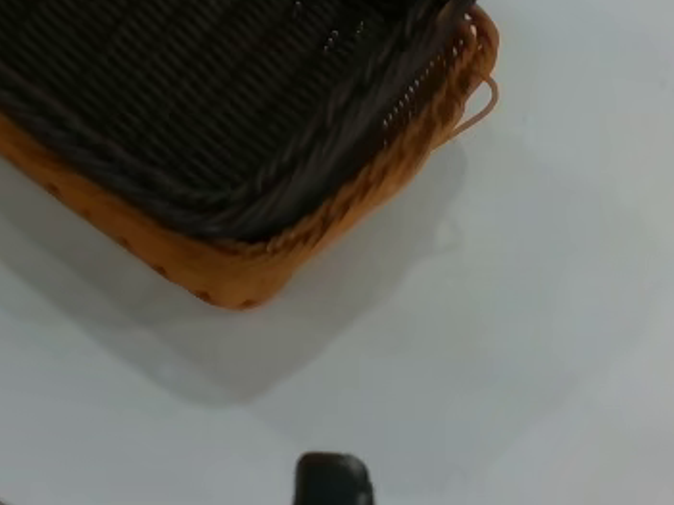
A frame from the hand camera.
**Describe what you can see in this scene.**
A dark woven basket sits inside an orange-brown one at the upper left, and both are cut off by the photo's edge. They rest on a plain, pale surface and cast a soft shadow. A dark, blurry tip pokes in at the bottom edge.

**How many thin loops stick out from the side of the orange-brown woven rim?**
One thin loop sticks out from the side of the rim.

**Which has more distance from the camera: pixel x=557, y=27 or pixel x=60, y=442?**
pixel x=557, y=27

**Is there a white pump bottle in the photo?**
No, there isn't one.

**Depth reading at pixel x=361, y=363 in mm?**
521

**Depth check: which is nearer the camera, the brown basket at x=250, y=265 or pixel x=196, y=110?**
brown basket at x=250, y=265

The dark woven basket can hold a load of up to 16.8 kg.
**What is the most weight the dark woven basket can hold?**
The dark woven basket can hold up to 16.8 kg.

**400 mm: is pixel x=615, y=452 farther than that from the camera?**
Yes.

